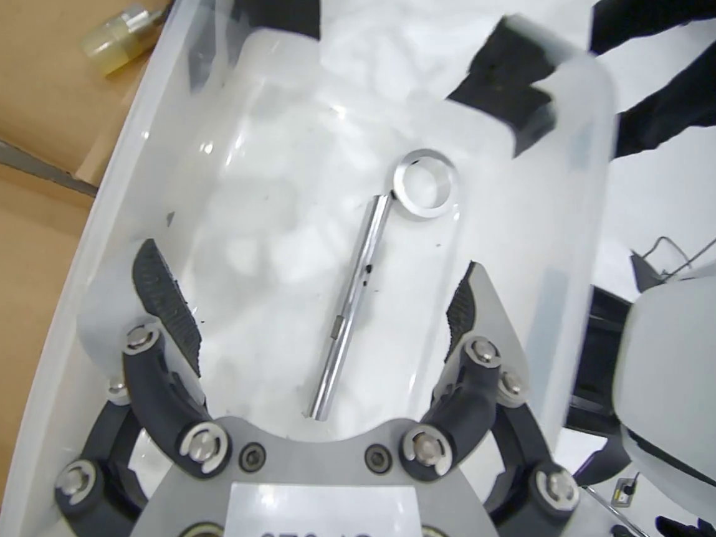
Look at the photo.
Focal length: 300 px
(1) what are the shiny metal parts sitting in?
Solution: they're sitting in a whitish, translucent plastic bin.
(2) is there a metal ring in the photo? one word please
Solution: yes
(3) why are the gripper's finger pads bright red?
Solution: they aren't red, they're black
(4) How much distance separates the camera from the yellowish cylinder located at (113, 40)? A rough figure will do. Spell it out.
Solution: One hundred seventy-one millimetres.
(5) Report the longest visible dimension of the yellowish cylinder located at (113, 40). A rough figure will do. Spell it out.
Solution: Fifty-five millimetres.
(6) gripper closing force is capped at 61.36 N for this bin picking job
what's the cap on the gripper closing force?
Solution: the closing force is capped at 61.36 N.
